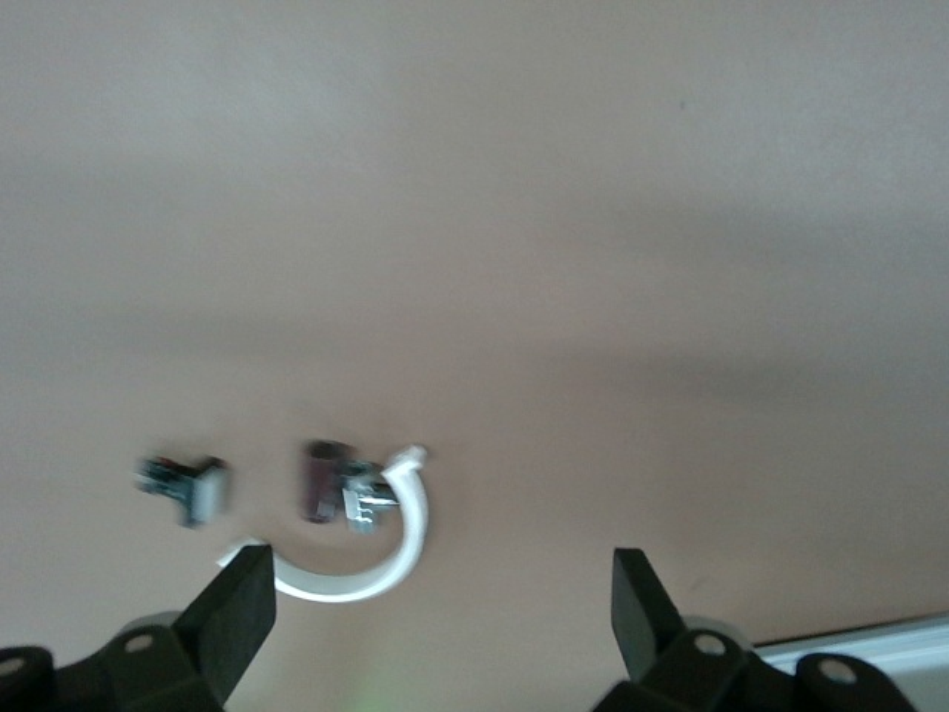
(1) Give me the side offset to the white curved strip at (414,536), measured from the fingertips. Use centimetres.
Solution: Roughly 4.3 cm left for the white curved strip at (414,536).
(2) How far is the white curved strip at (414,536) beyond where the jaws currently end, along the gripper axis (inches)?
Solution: Something like 11.6 in.
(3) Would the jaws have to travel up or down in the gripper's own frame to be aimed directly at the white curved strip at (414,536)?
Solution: In gripper coordinates, the vertical direction toward the white curved strip at (414,536) is down.
